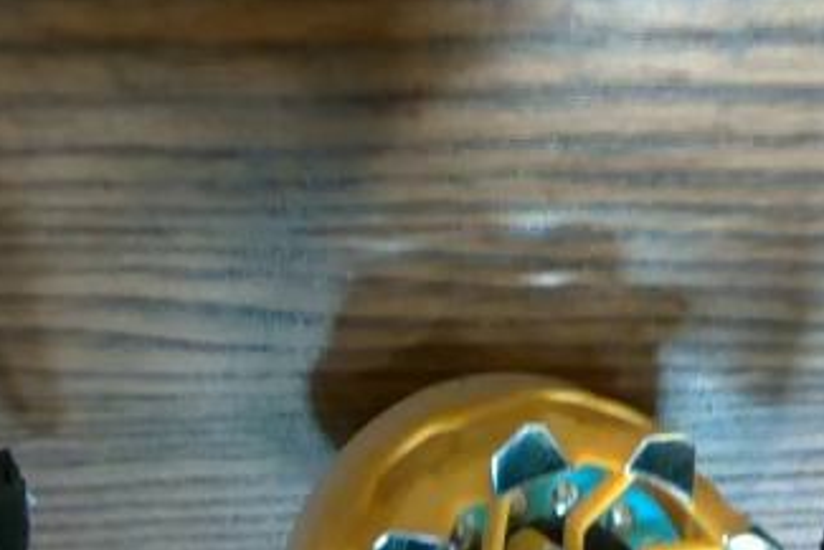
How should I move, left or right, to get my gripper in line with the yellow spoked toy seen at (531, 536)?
right
